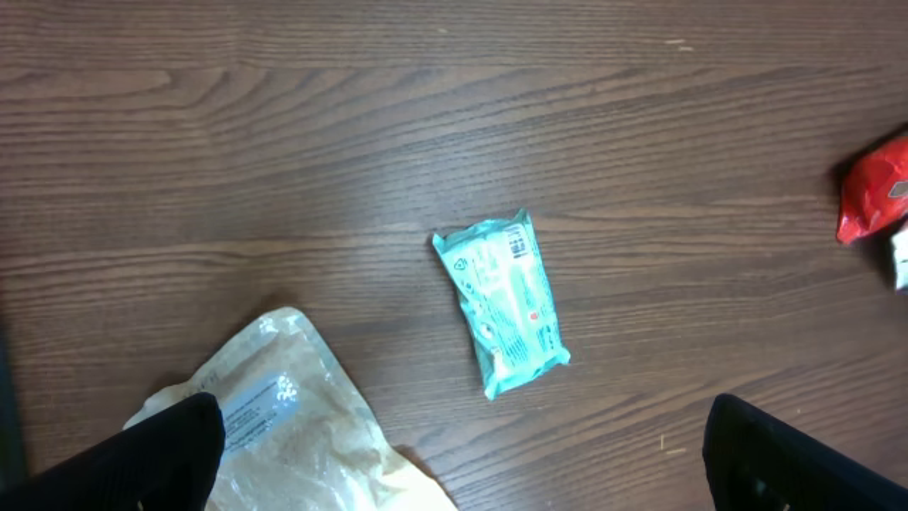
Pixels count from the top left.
If you read the photo like a line of Hebrew text, does the red packet seen at (874,189) come before or after the middle?
(A) after (B) before
=> B
Reading across the image the way English is read, which one comes earlier, the red packet seen at (874,189) or the green packet seen at (490,253)?
(A) the red packet (B) the green packet
=> B
